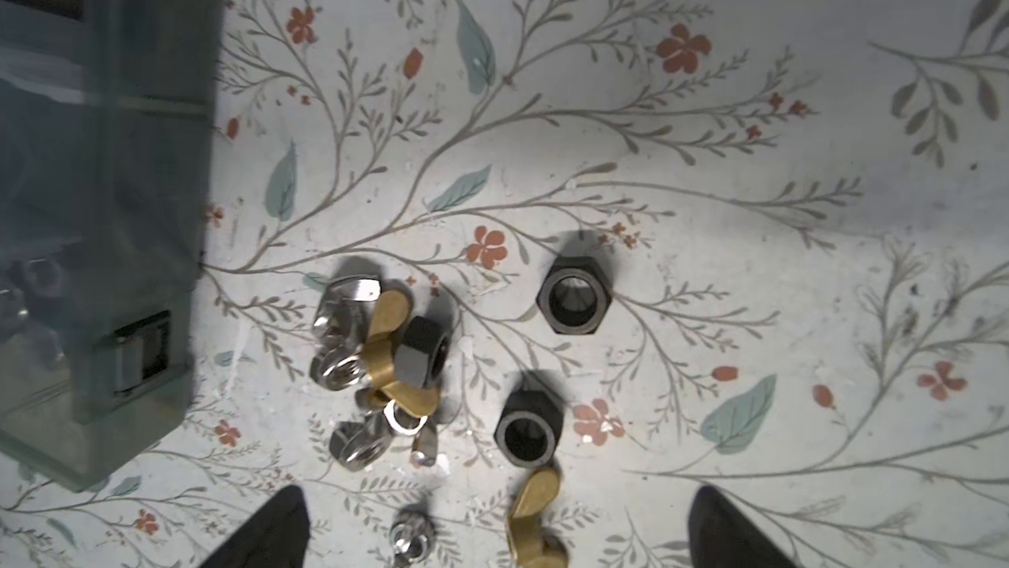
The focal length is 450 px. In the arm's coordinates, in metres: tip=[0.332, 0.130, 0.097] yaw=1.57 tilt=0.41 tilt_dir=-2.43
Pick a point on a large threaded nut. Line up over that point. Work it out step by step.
Large threaded nut: at (529, 429)
Going straight down, the gripper lands at: (553, 357)
Error right in the image ≈ -0.009 m
Error up in the image ≈ -0.027 m
Image right, in the arm's axes = (cos(yaw), sin(yaw)) = (cos(1.57), sin(1.57)) = (0.001, 1.000)
Image up, in the arm's axes = (-sin(yaw), cos(yaw)) = (-1.000, 0.001)
Move = error right × image right + error up × image up = -0.009 × (0.001, 1.000) + (-0.027) × (-1.000, 0.001) = (0.027, -0.009) m
New position = tip + move = (0.332, 0.130) + (0.027, -0.009) = (0.359, 0.121) m
Length of the move = √(0.027² + (-0.009)²) = 0.028 m
Already lined up (within 0.02 m)? 0.028 ≥ 0.02, so no
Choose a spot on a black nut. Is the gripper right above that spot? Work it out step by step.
Black nut: at (573, 300)
Going straight down, the gripper lands at: (553, 357)
Error right in the image ≈ 0.007 m
Error up in the image ≈ 0.022 m
Image right, in the arm's axes = (cos(yaw), sin(yaw)) = (cos(1.57), sin(1.57)) = (0.001, 1.000)
Image up, in the arm's axes = (-sin(yaw), cos(yaw)) = (-1.000, 0.001)
Move = error right × image right + error up × image up = 0.007 × (0.001, 1.000) + 0.022 × (-1.000, 0.001) = (-0.022, 0.007) m
New position = tip + move = (0.332, 0.130) + (-0.022, 0.007) = (0.310, 0.137) m
Length of the move = √((-0.022)² + 0.007²) = 0.023 m
Lined up (within 0.02 m)? 0.023 ≥ 0.02, so no
